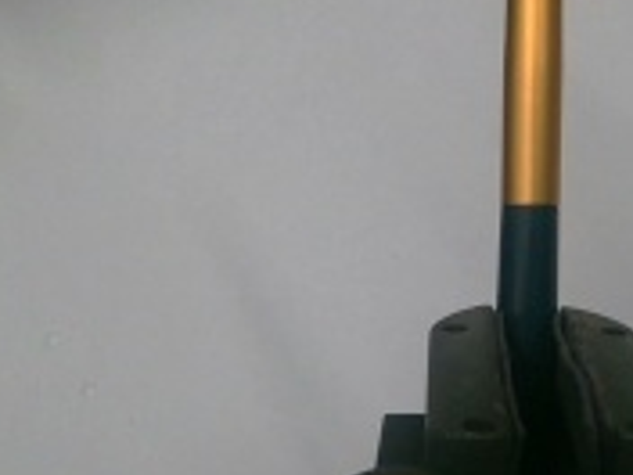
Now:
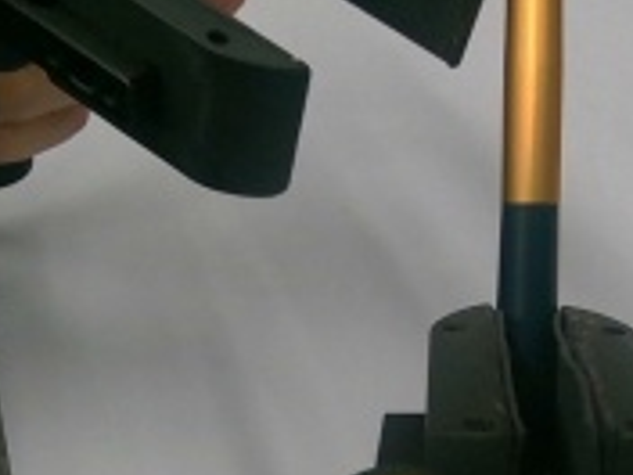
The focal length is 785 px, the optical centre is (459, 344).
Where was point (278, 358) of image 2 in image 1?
[31, 92]
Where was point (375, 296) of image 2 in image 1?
[118, 28]
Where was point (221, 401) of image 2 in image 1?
out of view
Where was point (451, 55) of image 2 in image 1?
moved
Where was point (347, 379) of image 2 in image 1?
[92, 102]
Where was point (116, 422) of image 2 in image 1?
out of view
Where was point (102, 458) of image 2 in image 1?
out of view
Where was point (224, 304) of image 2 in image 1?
out of view
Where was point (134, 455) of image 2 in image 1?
out of view
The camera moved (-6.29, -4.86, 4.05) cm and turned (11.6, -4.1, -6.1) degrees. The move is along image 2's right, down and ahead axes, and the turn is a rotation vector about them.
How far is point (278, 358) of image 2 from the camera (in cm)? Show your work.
In image 1: (31, 92)
Lens distortion: small
Corrected for the turn = (31, 92) rotated by (-11.6, 4.1, 6.1) degrees = (137, 227)
Parallax in x = 137 - 278 = -141 px
Pixels from centre = 137 - 459 = -322 px
Depth = (focal length * move right - pixels from centre * move ahead) / parallax = (785 * (-6.29) - (-322) * 4.05) / (-141) = (-4937.65 - (-1304.1)) / (-141) = -3633.55 / (-141) = 25.8 cm
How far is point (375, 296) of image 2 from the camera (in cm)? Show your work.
In image 1: (118, 28)
Lens distortion: small
Corrected for the turn = (118, 28) rotated by (-11.6, 4.1, 6.1) degrees = (225, 178)
Parallax in x = 225 - 375 = -150 px
Pixels from centre = 225 - 459 = -234 px
Depth = (focal length * move right - pixels from centre * move ahead) / parallax = (785 * (-6.29) - (-234) * 4.05) / (-150) = (-4937.65 - (-947.7)) / (-150) = -3989.95 / (-150) = 26.6 cm
